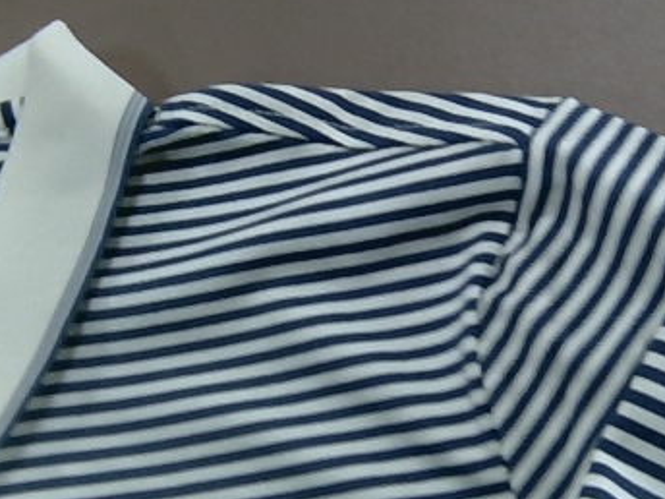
(1) Report the depth value at the spot at (x=43, y=140). In centimeters, please. Don't use digits.
Solution: twenty-seven centimetres
(2) Report the depth value at the spot at (x=86, y=254). In centimeters, please. Don't use digits.
Solution: twenty-six centimetres
(3) Report the depth value at the spot at (x=348, y=147). In centimeters, please. Don't use digits.
Solution: twenty-four centimetres
(4) Report the depth value at the spot at (x=476, y=99). In centimeters, please. Don't use digits.
Solution: twenty-three centimetres
